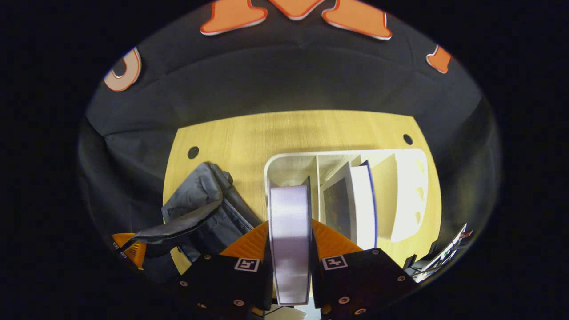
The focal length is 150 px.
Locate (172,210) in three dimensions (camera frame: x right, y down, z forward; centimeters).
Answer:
(-37.2, 17.6, 32.7)

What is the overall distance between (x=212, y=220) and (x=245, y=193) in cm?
14.1

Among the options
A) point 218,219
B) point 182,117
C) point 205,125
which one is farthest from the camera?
point 205,125

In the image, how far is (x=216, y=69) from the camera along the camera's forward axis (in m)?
0.240

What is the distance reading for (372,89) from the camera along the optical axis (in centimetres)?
34.8

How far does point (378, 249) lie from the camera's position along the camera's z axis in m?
0.062

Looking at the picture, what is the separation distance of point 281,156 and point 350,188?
0.119 metres

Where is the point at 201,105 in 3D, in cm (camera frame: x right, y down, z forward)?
(-28.0, -21.7, 37.2)

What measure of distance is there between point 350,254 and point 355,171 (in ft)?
0.415

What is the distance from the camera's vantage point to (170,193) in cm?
42.7

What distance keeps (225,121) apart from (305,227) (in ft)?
1.752

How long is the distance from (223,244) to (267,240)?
31.7cm

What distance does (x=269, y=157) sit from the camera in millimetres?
447

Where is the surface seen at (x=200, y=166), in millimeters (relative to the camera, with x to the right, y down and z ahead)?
(-276, 11, 400)

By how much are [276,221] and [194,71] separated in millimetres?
400

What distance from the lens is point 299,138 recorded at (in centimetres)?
45.8

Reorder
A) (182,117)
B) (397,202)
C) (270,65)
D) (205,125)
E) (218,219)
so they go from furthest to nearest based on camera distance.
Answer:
(205,125), (182,117), (218,219), (270,65), (397,202)

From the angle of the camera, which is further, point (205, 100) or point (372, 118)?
point (372, 118)

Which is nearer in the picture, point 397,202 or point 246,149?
point 397,202

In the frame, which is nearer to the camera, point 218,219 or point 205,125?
point 218,219

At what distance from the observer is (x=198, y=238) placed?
31.7 centimetres

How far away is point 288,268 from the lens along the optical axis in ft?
0.308

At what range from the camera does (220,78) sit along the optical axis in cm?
27.9
